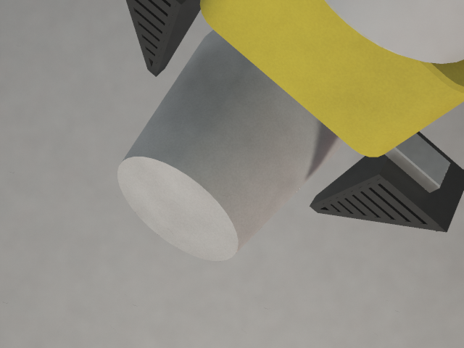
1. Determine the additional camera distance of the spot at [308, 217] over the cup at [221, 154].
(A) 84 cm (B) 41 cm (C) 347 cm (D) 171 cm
(A)
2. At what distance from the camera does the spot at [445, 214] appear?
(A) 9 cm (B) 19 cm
(B)
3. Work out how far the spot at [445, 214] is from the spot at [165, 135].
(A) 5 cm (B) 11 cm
(B)
